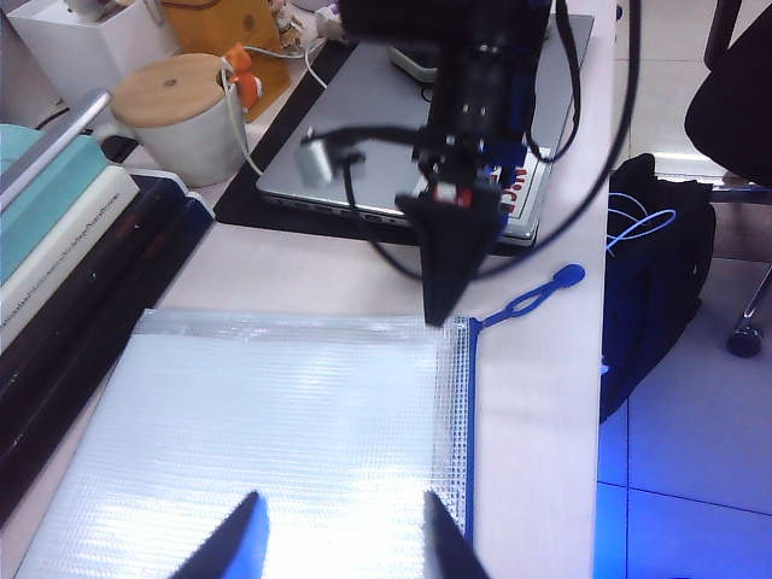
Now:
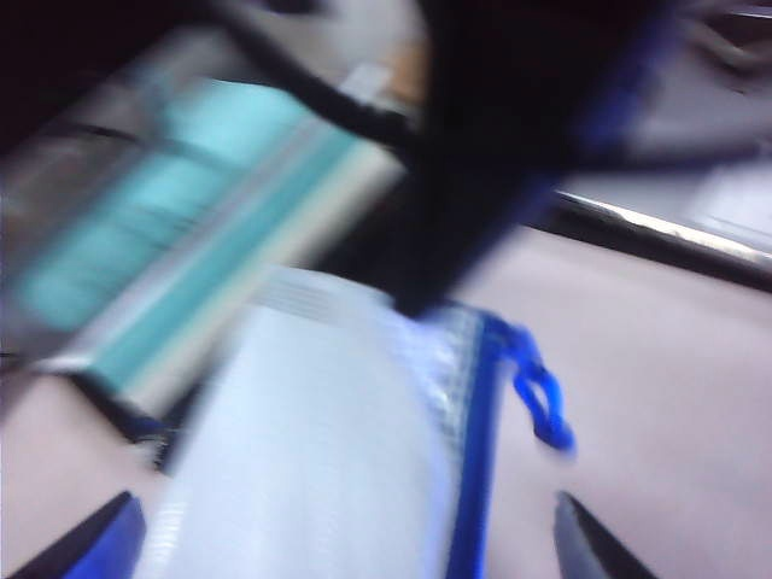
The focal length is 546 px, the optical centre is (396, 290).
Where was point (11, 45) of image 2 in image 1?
out of view
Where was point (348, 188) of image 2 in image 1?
[94, 212]
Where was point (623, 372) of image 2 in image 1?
[379, 332]
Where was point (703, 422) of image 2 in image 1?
[442, 356]
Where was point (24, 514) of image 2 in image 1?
out of view
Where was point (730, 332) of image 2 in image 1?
hidden
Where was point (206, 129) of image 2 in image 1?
out of view
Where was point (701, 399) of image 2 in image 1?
[439, 339]
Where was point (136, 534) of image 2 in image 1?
on the gripper
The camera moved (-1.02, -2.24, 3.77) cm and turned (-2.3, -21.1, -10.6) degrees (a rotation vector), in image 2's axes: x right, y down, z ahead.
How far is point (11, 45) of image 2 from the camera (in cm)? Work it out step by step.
Same point in image 1: out of view, so can't triangulate
Estimated depth ≈ 27.2 cm
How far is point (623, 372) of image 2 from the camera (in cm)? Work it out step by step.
Same point in image 1: (379, 332)
Lens distortion: small
With the camera's turn undone = (379, 332) rotated by (2.3, 21.1, 10.6) degrees = (580, 327)
Shift in y = 327 - 372 = -45 px
Pixels from centre = 327 - 290 = 37 px
Depth = (focal length * move down - pixels from centre * move ahead) / shift = (546 * (-2.24) - 37 * 3.77) / (-45) = (-1223.04 - 139.49) / (-45) = -1362.53 / (-45) = 30.3 cm
